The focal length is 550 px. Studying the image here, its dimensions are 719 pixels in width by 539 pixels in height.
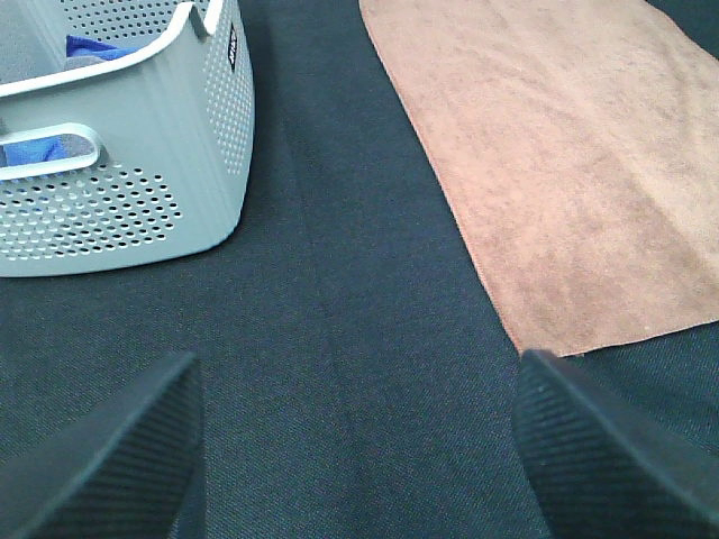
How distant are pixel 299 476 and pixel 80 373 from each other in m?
0.184

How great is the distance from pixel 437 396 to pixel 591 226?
198 mm

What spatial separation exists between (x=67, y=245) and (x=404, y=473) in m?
0.300

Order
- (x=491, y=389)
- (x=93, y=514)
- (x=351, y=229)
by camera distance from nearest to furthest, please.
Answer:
1. (x=93, y=514)
2. (x=491, y=389)
3. (x=351, y=229)

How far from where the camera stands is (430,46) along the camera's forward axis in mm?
641

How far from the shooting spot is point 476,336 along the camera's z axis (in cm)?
39.6

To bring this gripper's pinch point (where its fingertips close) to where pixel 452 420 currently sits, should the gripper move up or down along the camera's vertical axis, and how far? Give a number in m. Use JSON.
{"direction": "down", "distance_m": 0.081}

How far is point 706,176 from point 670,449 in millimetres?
477

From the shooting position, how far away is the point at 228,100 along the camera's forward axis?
453 millimetres

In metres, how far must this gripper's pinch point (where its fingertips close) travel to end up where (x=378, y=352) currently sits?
0.277

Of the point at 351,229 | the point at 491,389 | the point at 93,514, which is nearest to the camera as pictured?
the point at 93,514

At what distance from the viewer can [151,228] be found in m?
0.428

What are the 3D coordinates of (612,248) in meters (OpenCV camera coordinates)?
(0.200, 0.003, 0.437)

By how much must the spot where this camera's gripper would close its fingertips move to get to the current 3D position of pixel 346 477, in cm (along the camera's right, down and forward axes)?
(-0.7, 11.1, 22.0)

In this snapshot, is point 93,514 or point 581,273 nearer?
point 93,514

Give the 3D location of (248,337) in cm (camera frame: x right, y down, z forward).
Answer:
(-8.1, 6.9, 41.2)

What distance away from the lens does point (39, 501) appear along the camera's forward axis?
0.216ft

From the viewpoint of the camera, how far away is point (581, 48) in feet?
2.001

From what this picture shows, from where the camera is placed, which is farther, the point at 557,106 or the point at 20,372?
the point at 557,106

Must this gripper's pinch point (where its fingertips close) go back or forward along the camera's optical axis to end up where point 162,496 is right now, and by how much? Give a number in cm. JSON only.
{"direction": "back", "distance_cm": 2.2}

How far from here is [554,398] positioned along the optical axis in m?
0.100

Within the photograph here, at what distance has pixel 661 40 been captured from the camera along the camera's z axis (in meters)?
0.604

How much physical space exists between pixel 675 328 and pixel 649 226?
3.73 inches

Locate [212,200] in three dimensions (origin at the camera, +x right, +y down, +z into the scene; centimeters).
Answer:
(-11.2, -3.4, 43.0)

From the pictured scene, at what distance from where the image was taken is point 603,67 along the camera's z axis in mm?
583

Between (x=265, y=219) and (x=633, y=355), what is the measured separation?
0.996 ft

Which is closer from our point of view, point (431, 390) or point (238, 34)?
point (431, 390)
